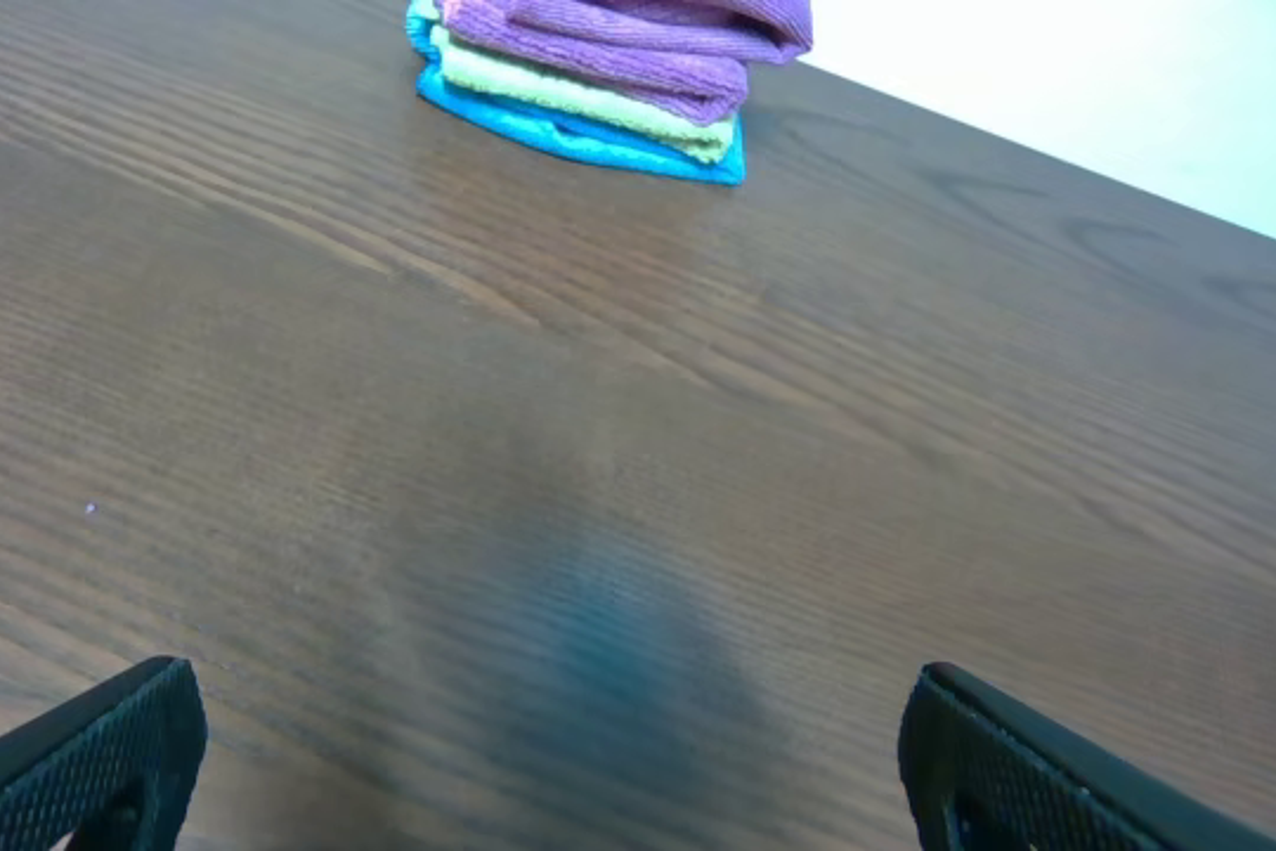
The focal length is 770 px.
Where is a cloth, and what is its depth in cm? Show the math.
Pixel: (495, 74)
Endpoints: (440, 53), (730, 146)
Size in pixels = √((730 - 440)² + (146 - 53)²) = 305 px
Real size ≈ 15.0 cm
Depth = focal length · real size / size in pixels = 770 · 15.0 / 305 = 37.9 cm
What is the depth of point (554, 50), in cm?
34.6
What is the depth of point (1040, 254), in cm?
44.8
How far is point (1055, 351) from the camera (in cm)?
38.7
